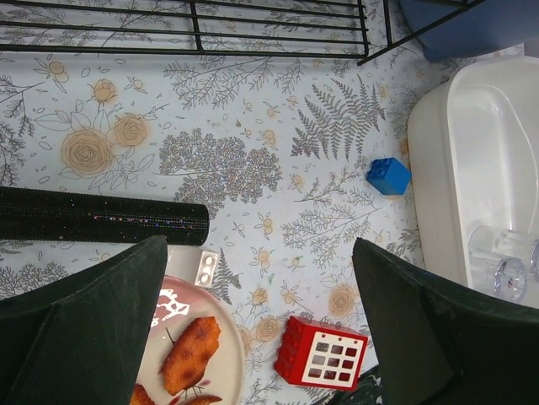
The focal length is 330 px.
Q1. Which way should the blue block at pixel [388, 175] slide to reach the farther side edge of the photo, left or right?
A1. left

Q2. Which half of the photo should I crop off to keep the part of the plate at pixel [184, 303], right or left?
A2. right

